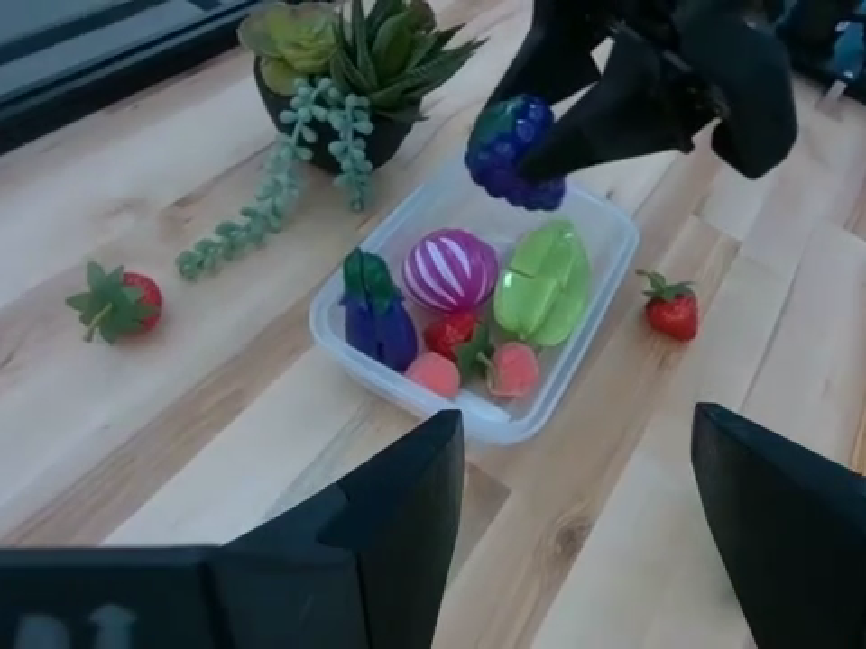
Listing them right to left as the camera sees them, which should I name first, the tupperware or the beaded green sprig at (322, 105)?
the tupperware
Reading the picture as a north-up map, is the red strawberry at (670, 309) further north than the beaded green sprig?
no
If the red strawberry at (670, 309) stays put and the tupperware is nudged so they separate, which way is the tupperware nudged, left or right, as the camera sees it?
left
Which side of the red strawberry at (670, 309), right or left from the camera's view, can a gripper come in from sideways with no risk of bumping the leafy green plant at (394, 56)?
right
